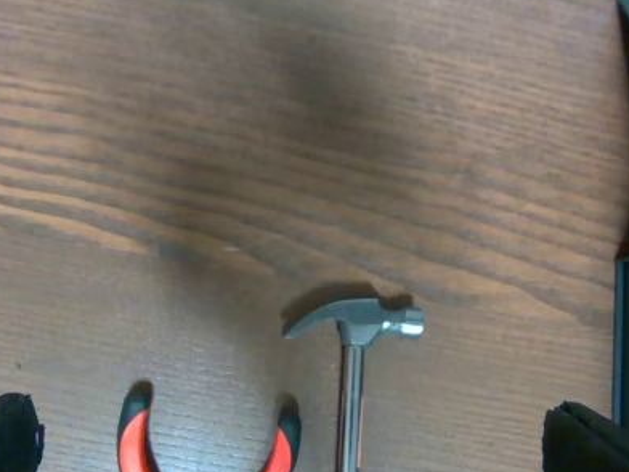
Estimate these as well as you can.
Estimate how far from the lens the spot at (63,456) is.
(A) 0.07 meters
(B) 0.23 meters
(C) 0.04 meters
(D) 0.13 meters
B
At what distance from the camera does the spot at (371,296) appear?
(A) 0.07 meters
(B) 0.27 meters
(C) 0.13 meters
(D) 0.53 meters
B
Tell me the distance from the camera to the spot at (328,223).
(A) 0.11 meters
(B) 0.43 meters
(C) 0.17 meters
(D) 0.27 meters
D
